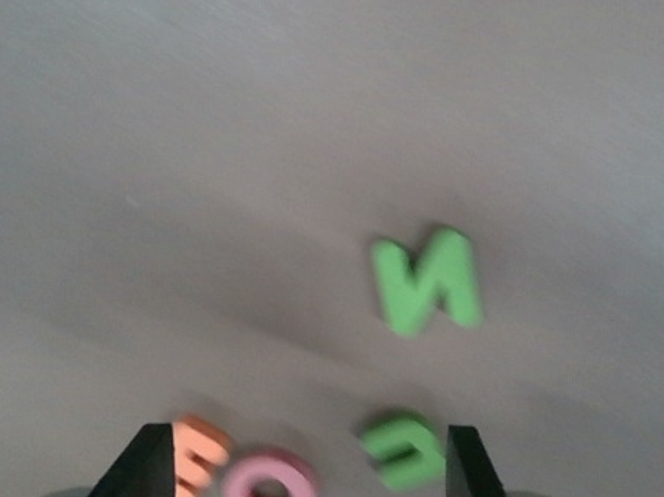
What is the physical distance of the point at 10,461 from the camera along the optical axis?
0.24 meters

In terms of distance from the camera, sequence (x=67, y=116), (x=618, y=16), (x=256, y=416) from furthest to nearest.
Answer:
(x=256, y=416) → (x=67, y=116) → (x=618, y=16)

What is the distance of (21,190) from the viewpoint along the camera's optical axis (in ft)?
0.69

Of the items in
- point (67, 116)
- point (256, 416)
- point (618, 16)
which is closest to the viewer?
point (618, 16)

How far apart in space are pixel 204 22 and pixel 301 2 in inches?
1.24

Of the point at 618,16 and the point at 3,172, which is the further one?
the point at 3,172

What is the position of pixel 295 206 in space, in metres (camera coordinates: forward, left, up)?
(0.203, 0.012, 0.014)

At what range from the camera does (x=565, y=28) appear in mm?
183

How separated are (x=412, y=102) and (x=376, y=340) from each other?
0.08 m

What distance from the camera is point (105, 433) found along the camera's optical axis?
23.0cm

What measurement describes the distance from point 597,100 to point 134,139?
0.494 ft

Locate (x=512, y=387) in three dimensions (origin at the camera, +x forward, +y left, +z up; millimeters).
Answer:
(212, -63, -49)

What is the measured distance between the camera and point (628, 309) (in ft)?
0.66

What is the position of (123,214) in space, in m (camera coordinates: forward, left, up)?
(0.209, 0.071, 0.012)

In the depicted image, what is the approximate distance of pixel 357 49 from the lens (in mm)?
190

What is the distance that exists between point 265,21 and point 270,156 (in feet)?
0.14

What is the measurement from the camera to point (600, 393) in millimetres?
209

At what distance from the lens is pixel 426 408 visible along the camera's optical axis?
21.7cm

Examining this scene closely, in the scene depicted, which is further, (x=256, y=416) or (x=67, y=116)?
(x=256, y=416)

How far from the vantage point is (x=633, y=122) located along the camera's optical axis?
18.7 centimetres

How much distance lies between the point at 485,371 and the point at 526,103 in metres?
0.09

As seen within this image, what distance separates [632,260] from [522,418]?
0.219 feet

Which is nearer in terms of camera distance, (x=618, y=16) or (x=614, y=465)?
(x=618, y=16)
